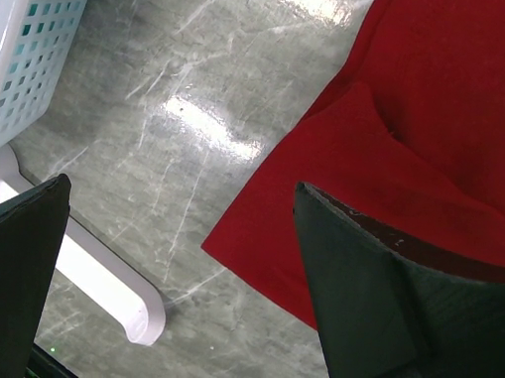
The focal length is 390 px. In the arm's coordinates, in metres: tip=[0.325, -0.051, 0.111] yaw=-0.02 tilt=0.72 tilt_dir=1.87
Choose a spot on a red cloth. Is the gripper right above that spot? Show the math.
Red cloth: at (408, 137)
Spot straight below the gripper: (232, 138)
Offset right in the picture: about 0.099 m
Offset up in the picture: about 0.008 m
Picture right, in the arm's axes = (cos(yaw), sin(yaw)) = (cos(-0.02), sin(-0.02)) = (1.000, -0.020)
Picture up, in the arm's axes = (-sin(yaw), cos(yaw)) = (0.020, 1.000)
Move = offset right * picture right + offset up * picture up = 0.099 * (1.000, -0.020) + 0.008 * (0.020, 1.000) = (0.099, 0.006) m
Goal = tip + move = (0.325, -0.051) + (0.099, 0.006) = (0.424, -0.045) m
Length of the move = sqrt(0.099^2 + 0.006^2) = 0.099 m
Lined up (within 0.02 m)? 0.099 >= 0.02, so no
